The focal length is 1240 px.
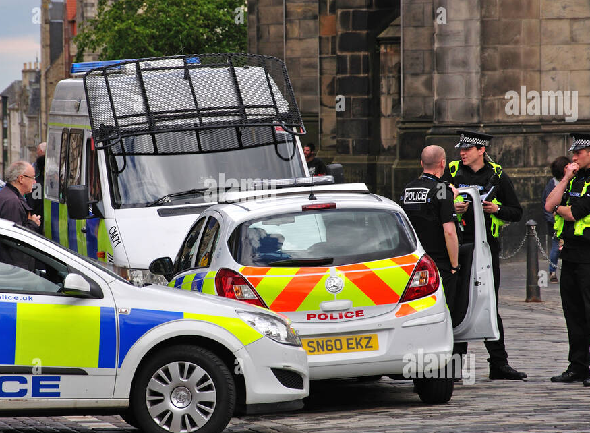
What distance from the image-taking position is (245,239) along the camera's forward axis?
9.13m

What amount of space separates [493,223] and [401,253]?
72.4 inches

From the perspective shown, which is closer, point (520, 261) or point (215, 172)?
point (215, 172)

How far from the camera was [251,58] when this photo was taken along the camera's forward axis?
15.6 meters

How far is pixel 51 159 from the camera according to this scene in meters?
16.2

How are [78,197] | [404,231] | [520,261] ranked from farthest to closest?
[520,261]
[78,197]
[404,231]

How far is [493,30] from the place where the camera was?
74.0 feet

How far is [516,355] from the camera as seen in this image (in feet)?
40.5

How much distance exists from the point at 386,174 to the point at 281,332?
17710 mm

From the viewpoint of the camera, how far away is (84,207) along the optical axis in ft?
39.6

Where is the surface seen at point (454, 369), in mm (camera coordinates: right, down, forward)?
(1359, 1312, 10642)

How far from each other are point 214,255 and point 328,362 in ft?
3.92

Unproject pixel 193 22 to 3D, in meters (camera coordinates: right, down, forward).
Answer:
(-4.72, -9.00, 57.31)

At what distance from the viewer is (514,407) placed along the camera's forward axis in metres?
9.36

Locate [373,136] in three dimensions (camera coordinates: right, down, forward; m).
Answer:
(1.80, -1.83, 28.40)

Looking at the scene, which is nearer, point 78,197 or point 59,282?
point 59,282

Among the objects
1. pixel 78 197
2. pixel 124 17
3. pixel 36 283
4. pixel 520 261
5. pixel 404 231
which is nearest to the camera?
pixel 36 283

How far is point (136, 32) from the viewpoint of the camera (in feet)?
189

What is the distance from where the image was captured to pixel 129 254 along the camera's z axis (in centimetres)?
1161

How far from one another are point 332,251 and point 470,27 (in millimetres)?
14075

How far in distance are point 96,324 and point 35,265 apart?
2.12 feet

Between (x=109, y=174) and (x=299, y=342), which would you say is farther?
(x=109, y=174)

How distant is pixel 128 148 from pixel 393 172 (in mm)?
11532
